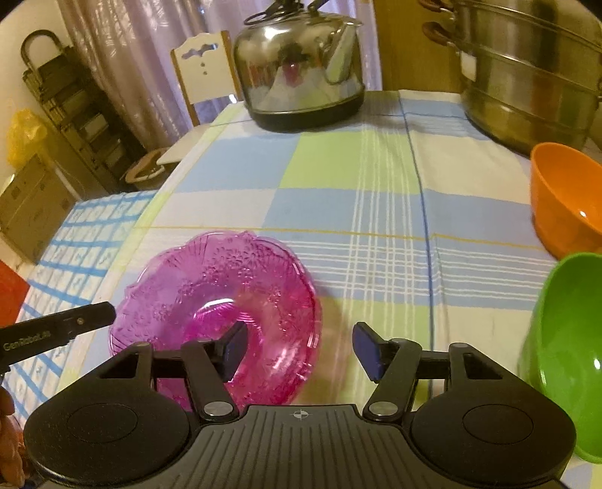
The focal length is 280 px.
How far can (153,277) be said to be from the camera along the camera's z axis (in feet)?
0.781

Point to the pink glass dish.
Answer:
(226, 286)

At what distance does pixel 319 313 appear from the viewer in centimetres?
18.5

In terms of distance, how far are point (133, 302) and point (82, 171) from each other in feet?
6.029

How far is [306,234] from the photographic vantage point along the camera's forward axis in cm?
29.3

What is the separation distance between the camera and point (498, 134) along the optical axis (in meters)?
0.313

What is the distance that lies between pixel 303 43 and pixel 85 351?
0.500m

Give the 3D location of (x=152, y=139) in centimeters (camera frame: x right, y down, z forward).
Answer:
(-109.1, -90.1, 175.1)

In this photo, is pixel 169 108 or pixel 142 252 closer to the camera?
pixel 142 252

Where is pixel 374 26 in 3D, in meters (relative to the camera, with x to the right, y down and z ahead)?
(0.146, -0.457, 0.394)

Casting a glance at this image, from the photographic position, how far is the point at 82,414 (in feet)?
0.141

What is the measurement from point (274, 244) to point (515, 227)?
257 mm

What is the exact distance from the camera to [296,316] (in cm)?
19.3

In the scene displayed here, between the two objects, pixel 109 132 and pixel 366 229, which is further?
pixel 109 132

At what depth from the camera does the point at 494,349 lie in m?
0.178

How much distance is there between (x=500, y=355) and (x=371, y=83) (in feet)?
1.840

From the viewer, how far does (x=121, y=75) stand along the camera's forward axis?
1.279m
